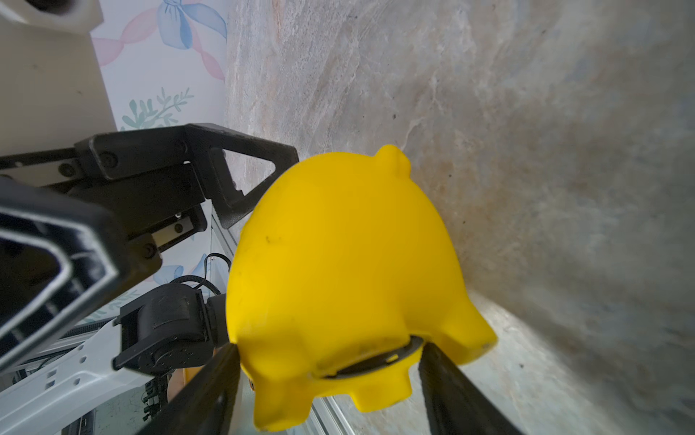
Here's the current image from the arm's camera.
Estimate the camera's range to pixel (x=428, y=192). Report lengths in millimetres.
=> about 137 millimetres
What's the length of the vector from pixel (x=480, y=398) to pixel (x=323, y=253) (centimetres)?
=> about 5.8 centimetres
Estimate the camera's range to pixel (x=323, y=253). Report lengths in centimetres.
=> about 8.4 centimetres
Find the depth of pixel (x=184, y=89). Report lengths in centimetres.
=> about 45.3 centimetres
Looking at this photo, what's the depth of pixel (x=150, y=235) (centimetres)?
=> about 12.9 centimetres
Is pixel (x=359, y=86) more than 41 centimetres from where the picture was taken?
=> nope
